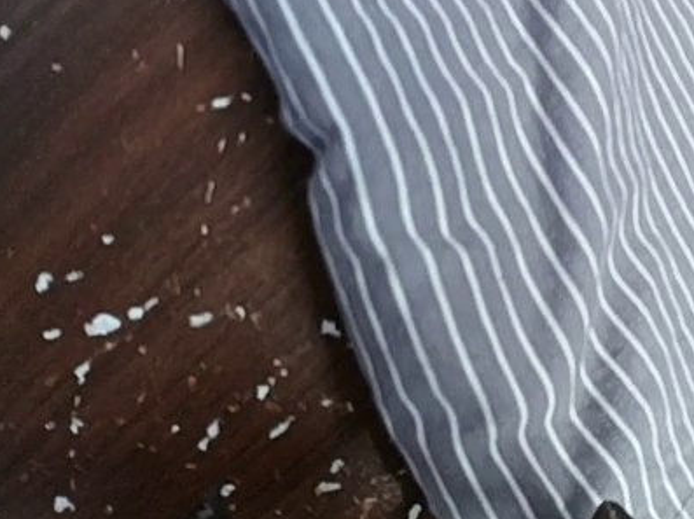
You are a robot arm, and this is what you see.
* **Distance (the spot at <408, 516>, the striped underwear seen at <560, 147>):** 8.6 cm
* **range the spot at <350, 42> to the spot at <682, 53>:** 9.1 cm
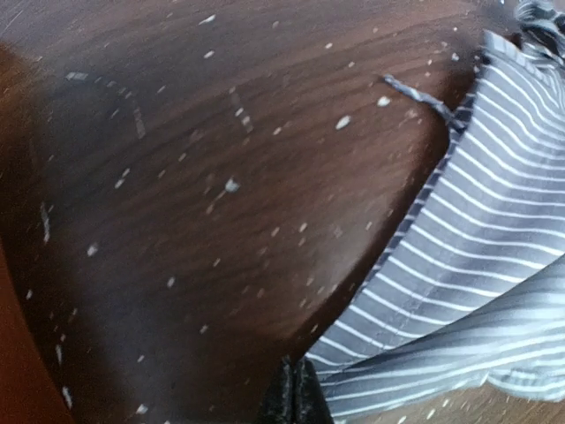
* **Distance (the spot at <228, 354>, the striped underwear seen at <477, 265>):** 10.2 cm
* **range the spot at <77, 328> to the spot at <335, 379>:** 10.4 cm
